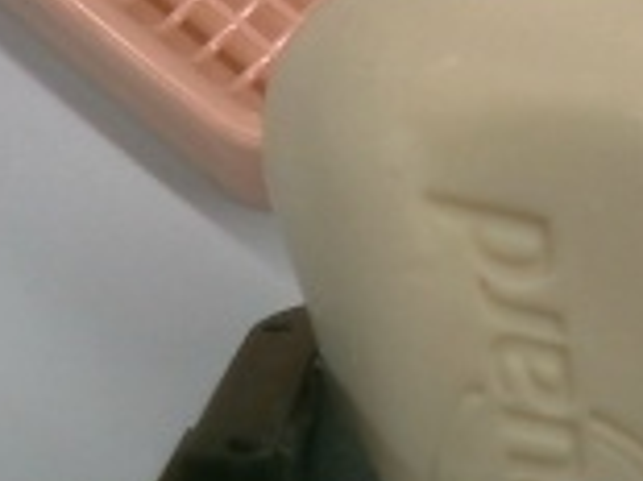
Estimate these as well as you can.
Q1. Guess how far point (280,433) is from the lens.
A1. It's roughly 74 mm from the lens.

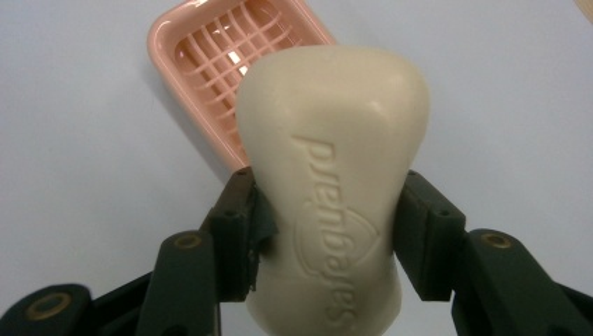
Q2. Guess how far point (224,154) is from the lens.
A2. It's roughly 154 mm from the lens.

